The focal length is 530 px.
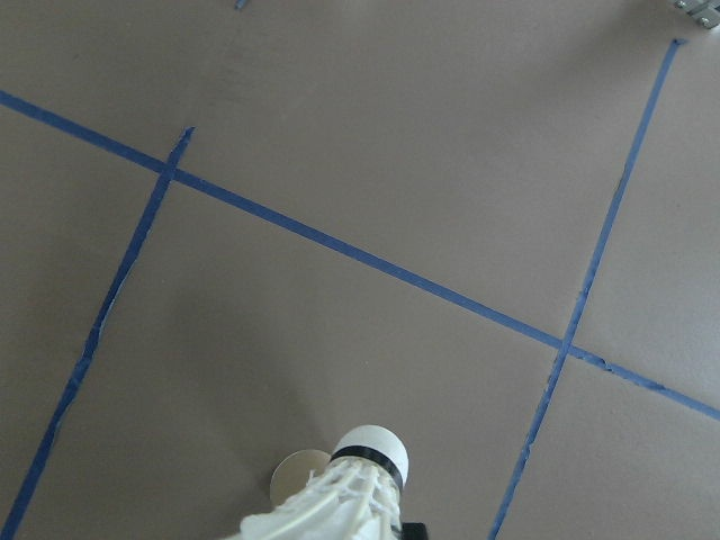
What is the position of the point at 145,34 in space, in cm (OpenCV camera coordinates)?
(-17.0, -19.5, 41.9)

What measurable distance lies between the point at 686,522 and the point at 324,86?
583mm

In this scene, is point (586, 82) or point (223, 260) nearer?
point (223, 260)

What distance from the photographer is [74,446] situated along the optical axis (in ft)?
1.36

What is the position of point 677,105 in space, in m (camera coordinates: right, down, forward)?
(0.335, -0.185, 0.557)

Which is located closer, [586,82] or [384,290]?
[384,290]

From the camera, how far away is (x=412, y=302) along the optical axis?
48.3cm

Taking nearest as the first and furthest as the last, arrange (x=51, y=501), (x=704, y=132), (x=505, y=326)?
1. (x=51, y=501)
2. (x=505, y=326)
3. (x=704, y=132)

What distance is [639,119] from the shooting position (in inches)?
21.45

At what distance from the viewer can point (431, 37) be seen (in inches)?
19.01

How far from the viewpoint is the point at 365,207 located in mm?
470

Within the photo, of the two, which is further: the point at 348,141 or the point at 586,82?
the point at 586,82

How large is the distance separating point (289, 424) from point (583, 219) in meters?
0.35

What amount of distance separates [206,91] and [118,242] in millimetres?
141

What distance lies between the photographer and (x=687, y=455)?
565 millimetres

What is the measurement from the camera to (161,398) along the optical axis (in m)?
0.43

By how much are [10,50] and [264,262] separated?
9.67 inches

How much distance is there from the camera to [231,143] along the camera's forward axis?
43.9cm

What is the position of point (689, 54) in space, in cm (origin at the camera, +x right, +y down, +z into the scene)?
(34.9, -23.9, 56.0)

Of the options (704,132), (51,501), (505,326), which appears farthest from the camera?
(704,132)

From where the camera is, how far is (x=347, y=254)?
467 mm

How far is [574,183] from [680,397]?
0.845ft

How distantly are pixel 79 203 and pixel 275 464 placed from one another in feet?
0.87
